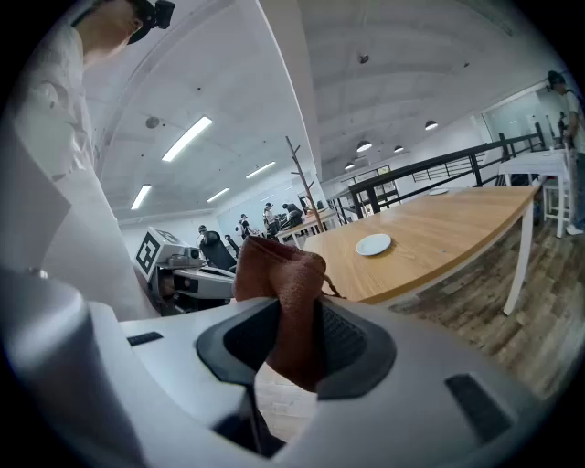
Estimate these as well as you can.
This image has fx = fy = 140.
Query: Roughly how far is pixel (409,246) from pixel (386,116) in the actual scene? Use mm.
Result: I get 5730 millimetres.
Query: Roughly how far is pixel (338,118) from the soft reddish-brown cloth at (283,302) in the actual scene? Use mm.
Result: I get 5114 millimetres.
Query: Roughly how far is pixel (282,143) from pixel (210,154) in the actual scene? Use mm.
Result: I get 2372 millimetres.
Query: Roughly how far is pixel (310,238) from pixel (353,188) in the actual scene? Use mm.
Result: I get 523 millimetres.
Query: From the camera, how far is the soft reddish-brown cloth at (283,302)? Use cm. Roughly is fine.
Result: Looks like 9 centimetres.
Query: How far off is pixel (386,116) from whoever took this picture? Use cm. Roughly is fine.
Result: Approximately 339 centimetres.
